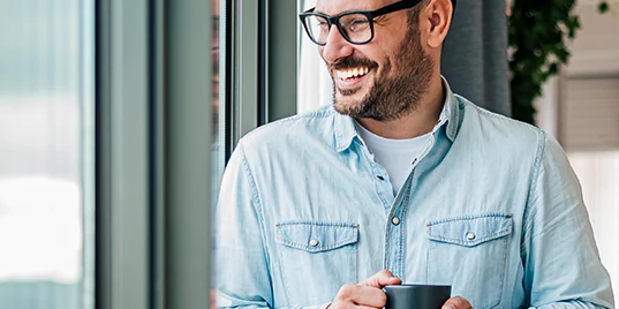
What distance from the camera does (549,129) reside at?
5212 mm

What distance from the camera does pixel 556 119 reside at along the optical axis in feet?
16.9

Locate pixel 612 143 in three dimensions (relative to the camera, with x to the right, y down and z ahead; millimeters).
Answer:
(1649, -60, 5849)

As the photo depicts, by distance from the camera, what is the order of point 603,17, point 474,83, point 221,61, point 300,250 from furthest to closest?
point 603,17 → point 474,83 → point 221,61 → point 300,250

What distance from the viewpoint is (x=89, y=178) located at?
977 millimetres

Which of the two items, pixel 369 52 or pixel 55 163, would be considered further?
pixel 369 52

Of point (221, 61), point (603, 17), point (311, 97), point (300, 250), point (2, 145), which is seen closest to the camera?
point (2, 145)

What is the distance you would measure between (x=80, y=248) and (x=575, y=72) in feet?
17.2

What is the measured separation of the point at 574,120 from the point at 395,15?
471 centimetres

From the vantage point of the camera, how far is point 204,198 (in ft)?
3.35

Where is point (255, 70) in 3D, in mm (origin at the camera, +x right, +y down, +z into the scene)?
(-93, -144, 1883)

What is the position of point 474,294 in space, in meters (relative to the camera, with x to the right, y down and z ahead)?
(0.21, 0.17, 1.34)

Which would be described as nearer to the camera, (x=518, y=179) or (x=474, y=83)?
(x=518, y=179)

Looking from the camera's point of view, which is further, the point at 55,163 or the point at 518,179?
the point at 518,179

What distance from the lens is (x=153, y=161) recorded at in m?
1.00

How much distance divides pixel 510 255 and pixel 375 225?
7.0 inches

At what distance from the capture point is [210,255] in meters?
1.03

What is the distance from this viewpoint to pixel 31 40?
85 centimetres

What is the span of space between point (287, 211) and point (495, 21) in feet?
5.72

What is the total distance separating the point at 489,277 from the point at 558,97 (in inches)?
157

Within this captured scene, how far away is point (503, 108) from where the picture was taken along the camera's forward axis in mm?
2944

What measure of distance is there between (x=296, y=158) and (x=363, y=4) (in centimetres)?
21

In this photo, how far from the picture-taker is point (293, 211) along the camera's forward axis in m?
1.35
